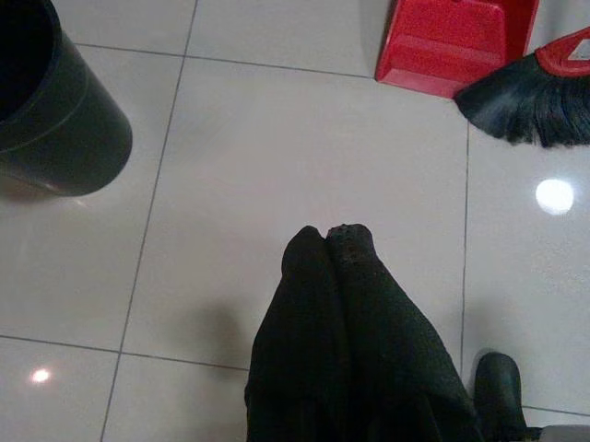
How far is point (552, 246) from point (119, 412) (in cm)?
75.0

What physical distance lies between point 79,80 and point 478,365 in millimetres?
700

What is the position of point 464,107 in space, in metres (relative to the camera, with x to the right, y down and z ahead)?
(0.296, -0.197, 0.667)

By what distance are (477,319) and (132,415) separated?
1.859ft

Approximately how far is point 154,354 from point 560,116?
786 mm

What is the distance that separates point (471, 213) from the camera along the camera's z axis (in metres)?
0.64

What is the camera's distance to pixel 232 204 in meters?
0.63

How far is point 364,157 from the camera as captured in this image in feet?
2.14

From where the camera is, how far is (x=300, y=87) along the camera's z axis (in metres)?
0.68

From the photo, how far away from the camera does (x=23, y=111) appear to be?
40.2 cm

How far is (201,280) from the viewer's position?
23.75 inches

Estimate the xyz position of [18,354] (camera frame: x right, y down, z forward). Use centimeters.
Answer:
(-44.7, 22.0, 58.7)

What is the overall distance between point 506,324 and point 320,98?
499mm

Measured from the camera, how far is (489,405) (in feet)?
1.83

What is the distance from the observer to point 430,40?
27.18 inches

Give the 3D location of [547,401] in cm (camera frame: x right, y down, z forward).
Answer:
(38.4, 28.6, 57.1)

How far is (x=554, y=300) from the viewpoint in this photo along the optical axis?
1.990 feet

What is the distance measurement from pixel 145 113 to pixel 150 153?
0.08 metres
